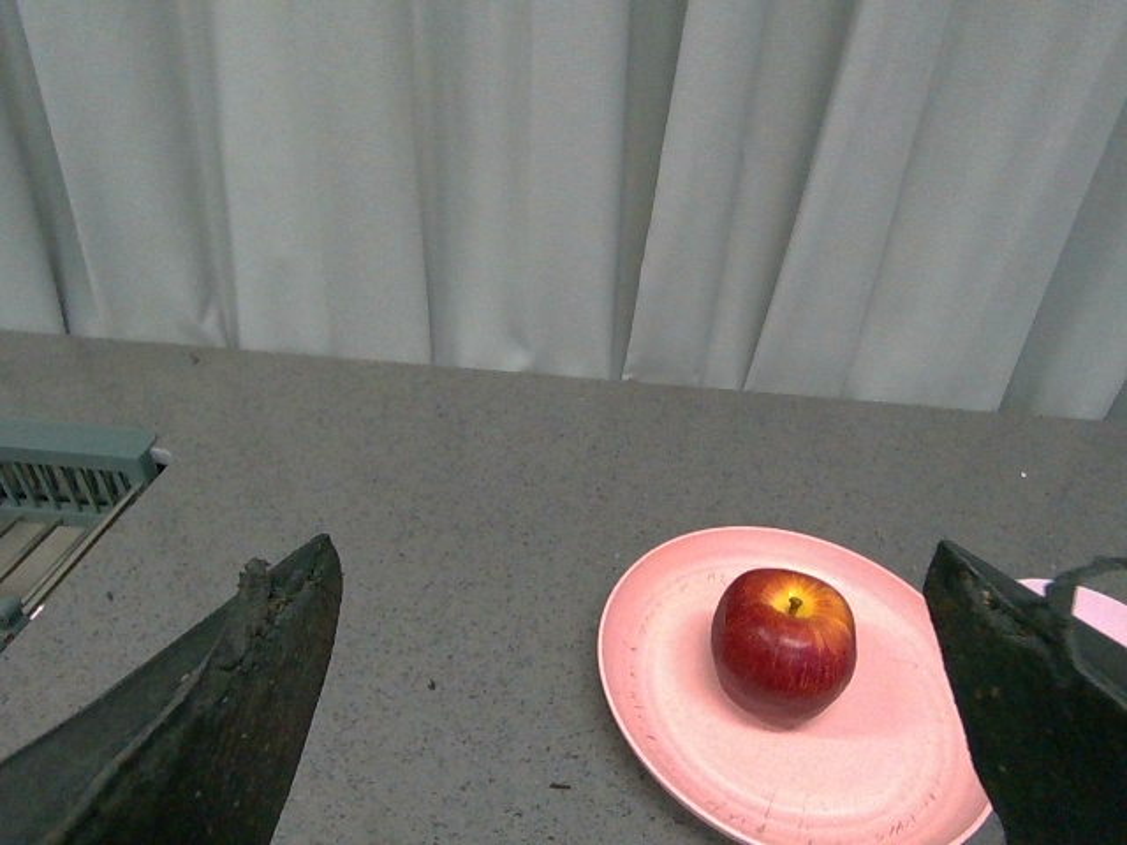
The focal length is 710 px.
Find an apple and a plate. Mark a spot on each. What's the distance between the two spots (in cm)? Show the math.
Apple: pixel (784, 632), depth ≈ 36.1 cm
Plate: pixel (877, 770), depth ≈ 37.4 cm
Difference across the image ≈ 9.5 cm
Depth difference = 37.4 − 36.1 = 1.3 cm
Total distance = √(difference across the image² + depth difference²) = √(9.5² + 1.3²) = 9.6 cm
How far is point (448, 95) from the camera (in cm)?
59.7
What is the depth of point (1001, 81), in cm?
56.2
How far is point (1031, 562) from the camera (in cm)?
53.4
